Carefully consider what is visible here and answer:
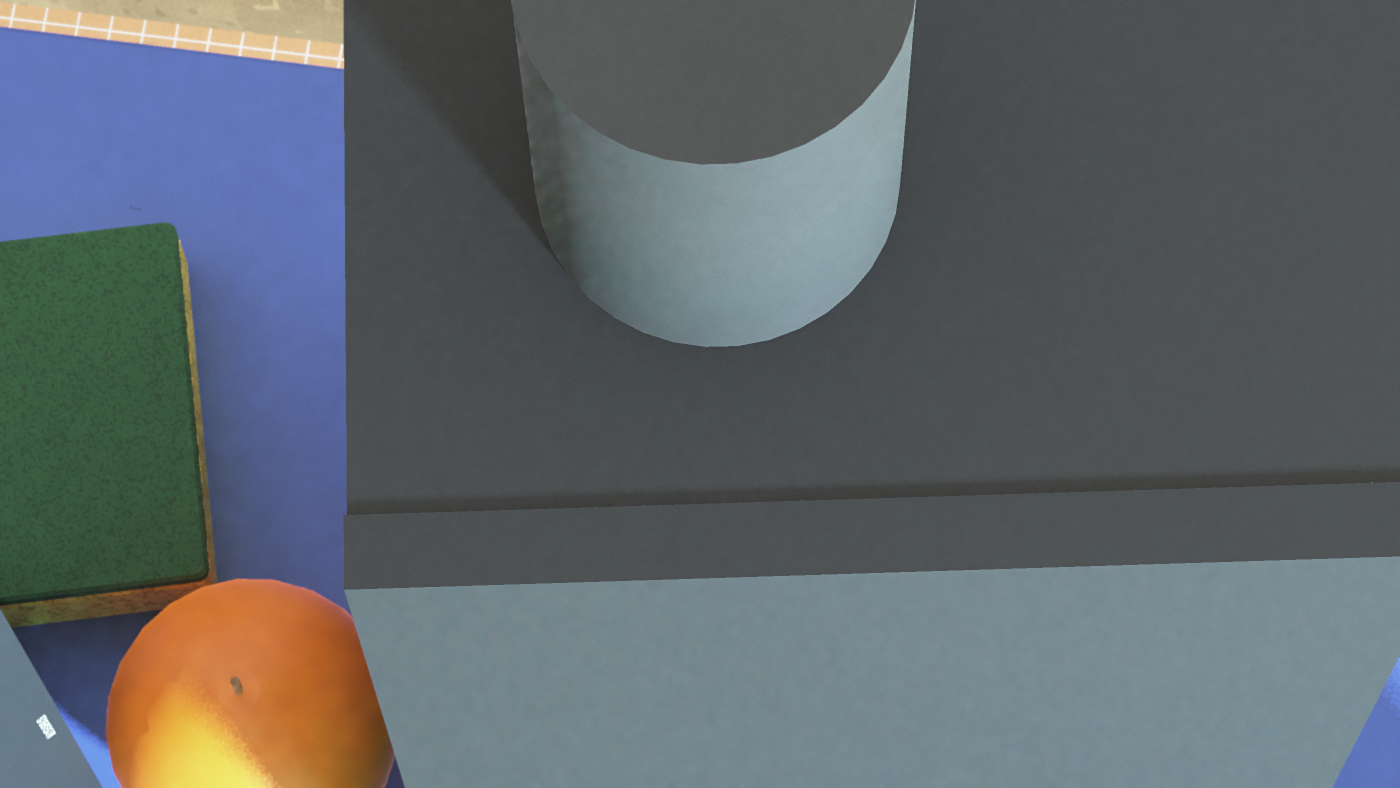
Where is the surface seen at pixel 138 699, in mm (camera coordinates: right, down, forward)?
(-148, 80, 1233)

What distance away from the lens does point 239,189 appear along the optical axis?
52.93 inches

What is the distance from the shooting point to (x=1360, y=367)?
0.785m

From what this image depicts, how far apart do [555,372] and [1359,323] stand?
5.33 inches

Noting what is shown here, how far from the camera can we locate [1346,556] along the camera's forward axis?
2.539 feet

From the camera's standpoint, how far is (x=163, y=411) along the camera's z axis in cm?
129.3

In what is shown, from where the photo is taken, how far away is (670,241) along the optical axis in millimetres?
740

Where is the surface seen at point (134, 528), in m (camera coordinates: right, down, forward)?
(-0.155, 0.037, 1.283)

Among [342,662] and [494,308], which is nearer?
[494,308]

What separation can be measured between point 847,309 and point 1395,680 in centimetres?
54.2

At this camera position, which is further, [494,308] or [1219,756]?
[1219,756]

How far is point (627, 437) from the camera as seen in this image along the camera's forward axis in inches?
30.79

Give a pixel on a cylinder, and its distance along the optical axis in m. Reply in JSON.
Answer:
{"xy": [716, 154], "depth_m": 0.705}

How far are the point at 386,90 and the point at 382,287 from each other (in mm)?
36

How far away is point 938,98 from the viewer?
31.51 inches

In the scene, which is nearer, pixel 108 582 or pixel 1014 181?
pixel 1014 181

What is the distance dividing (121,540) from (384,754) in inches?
3.91

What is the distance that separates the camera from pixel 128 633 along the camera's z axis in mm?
1304
